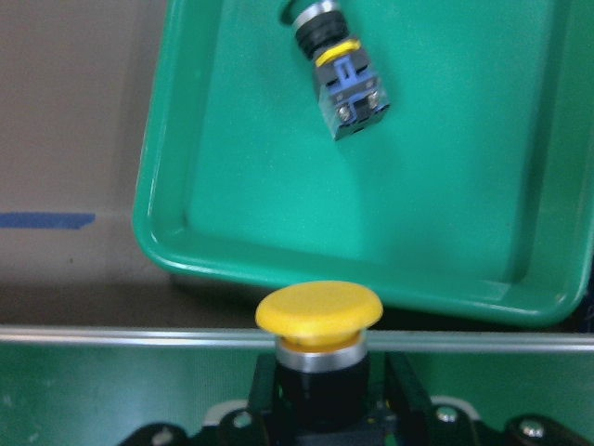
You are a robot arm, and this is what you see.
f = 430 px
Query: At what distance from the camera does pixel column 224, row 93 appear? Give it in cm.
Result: 26 cm.
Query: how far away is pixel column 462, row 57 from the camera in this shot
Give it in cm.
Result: 26 cm.
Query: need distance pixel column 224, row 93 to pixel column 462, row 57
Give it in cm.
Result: 14 cm.
